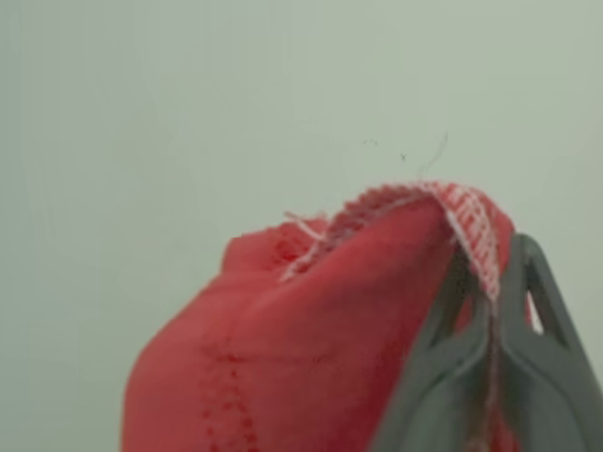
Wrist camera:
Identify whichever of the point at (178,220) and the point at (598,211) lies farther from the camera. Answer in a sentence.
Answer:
Seen from the camera, of the point at (178,220) and the point at (598,211) the further one is the point at (598,211).
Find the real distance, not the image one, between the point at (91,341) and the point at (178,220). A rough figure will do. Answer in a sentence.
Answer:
The estimated distance from the point at (178,220) to the point at (91,341) is 126 millimeters.
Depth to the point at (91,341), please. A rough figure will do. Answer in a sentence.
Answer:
From the look of it, the point at (91,341) is 588 millimeters from the camera.
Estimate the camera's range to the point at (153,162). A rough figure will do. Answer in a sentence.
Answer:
In this image, the depth of the point at (153,162) is roughly 572 millimeters.
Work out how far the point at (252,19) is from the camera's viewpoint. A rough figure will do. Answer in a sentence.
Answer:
Looking through the camera, the point at (252,19) is about 563 millimeters away.
